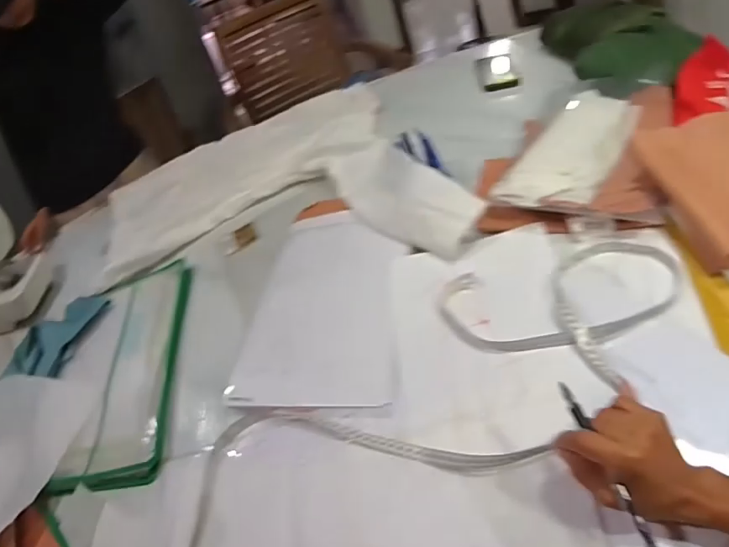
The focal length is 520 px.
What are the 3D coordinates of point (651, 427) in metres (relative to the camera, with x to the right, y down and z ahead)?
(0.212, 0.120, 0.335)

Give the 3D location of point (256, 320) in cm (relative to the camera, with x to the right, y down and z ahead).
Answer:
(-14.7, 6.3, 68.9)

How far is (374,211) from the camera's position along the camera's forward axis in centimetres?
74.3

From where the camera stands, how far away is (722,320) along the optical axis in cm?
44.3

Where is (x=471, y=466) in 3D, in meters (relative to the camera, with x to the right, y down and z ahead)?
(0.093, 0.179, 0.448)

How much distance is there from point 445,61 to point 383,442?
36.33 inches

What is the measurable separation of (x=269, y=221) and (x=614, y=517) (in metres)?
0.68

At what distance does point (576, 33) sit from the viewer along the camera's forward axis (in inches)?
35.64

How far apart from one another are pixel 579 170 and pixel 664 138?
137 mm

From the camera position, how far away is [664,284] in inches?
19.90

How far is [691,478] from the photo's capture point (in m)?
0.32

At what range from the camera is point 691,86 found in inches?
25.68

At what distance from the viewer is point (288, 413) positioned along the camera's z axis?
22.58 inches

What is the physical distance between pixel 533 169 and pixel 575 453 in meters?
0.42

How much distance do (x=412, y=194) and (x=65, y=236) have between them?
0.96 meters

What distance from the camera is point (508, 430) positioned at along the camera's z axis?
1.512 ft

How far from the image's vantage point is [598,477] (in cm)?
33.6
